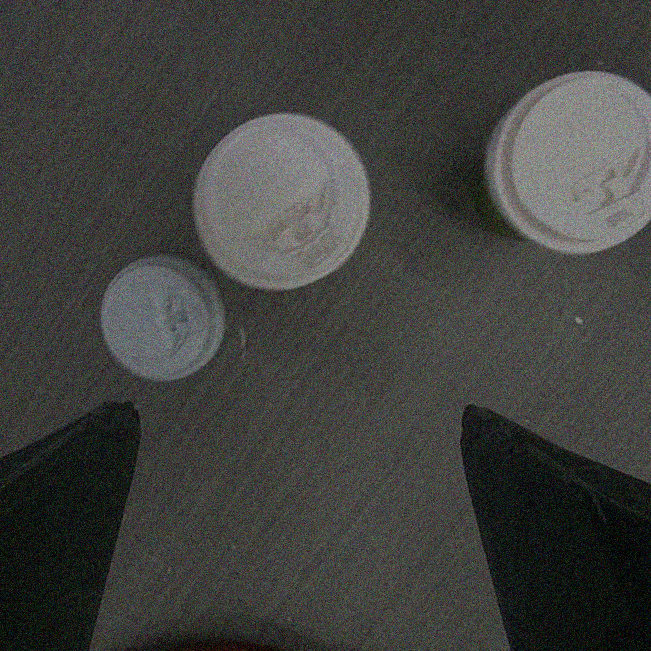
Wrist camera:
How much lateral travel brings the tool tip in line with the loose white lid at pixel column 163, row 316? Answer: 0.099 meters left
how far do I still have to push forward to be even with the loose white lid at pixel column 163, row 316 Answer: 0.187 meters
